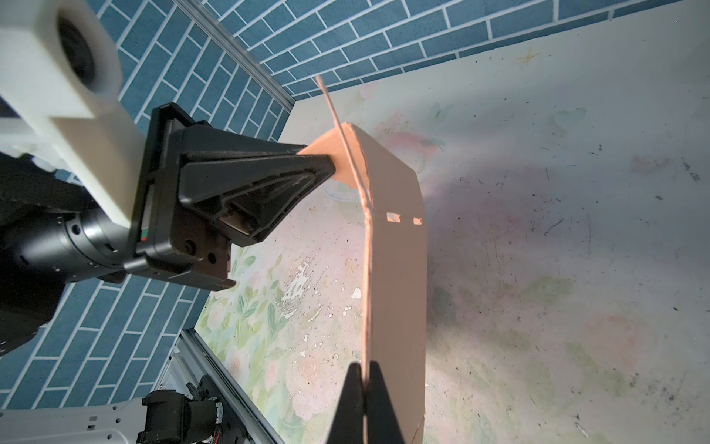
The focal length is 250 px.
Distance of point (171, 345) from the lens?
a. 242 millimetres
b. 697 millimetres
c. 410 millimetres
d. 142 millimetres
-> b
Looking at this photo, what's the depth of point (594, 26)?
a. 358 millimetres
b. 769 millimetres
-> a
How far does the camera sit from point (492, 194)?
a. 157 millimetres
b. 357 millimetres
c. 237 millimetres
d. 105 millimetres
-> b
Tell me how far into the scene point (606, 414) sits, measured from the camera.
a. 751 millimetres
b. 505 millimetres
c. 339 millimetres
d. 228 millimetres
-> d
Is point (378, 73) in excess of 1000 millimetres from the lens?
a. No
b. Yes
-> a
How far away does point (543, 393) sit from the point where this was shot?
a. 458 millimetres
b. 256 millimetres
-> b
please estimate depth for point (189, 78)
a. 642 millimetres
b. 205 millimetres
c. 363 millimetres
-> a
